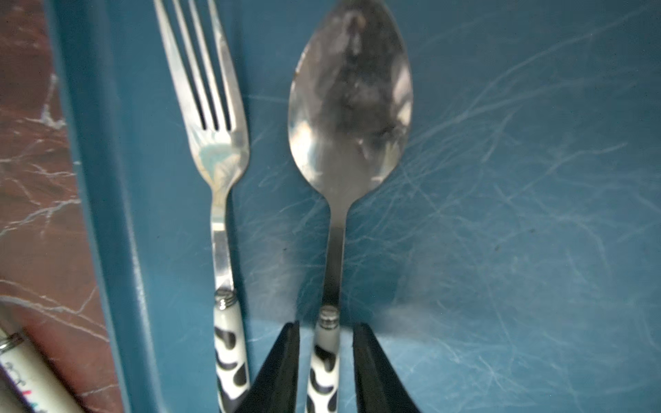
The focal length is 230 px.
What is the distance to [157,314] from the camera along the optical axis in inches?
4.42

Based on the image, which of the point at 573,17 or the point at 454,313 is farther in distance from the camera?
the point at 454,313

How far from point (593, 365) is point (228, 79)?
0.576 ft

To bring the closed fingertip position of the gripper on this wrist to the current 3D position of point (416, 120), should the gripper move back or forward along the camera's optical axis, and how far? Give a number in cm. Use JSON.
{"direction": "back", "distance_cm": 1.7}

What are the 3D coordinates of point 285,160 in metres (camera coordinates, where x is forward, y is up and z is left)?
(0.086, 0.015, 0.015)

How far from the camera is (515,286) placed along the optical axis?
3.55 inches

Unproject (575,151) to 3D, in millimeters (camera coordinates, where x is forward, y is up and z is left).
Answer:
(77, 16, -83)

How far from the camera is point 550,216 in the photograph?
0.083 metres

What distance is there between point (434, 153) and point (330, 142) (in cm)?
3.7

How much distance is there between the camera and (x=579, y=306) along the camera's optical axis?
0.090 meters

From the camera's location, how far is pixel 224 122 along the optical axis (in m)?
0.082

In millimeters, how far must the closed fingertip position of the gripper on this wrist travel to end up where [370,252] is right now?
37

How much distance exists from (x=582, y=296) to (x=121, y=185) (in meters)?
0.188

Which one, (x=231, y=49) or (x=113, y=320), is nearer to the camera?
(x=231, y=49)

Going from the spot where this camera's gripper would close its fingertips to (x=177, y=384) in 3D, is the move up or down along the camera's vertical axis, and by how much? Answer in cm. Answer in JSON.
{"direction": "down", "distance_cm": 3.9}

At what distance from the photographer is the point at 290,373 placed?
7.4cm

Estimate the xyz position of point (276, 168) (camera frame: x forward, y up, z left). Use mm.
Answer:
(87, 12, 18)

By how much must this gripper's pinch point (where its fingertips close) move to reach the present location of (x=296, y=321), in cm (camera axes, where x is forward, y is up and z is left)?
(0.6, 0.3, 1.3)

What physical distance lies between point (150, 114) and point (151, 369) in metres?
0.120

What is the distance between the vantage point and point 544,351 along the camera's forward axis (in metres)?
0.096

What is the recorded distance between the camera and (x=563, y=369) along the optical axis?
0.098 m

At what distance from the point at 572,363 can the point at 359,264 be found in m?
0.098

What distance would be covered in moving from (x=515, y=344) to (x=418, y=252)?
58mm

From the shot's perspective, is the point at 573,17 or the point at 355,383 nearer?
the point at 573,17

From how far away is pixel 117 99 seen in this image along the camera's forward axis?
0.088 m
